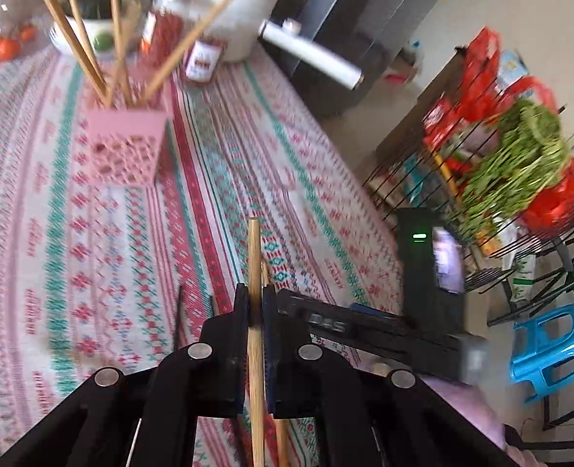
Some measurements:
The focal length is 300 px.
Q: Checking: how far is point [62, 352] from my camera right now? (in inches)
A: 6.6 inches
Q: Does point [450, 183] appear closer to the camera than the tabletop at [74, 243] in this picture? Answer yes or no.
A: no
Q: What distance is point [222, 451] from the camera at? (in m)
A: 0.186 meters
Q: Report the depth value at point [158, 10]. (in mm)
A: 297 millimeters
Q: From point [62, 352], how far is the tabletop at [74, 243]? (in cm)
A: 10.0 centimeters
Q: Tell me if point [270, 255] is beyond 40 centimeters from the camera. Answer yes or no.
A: no
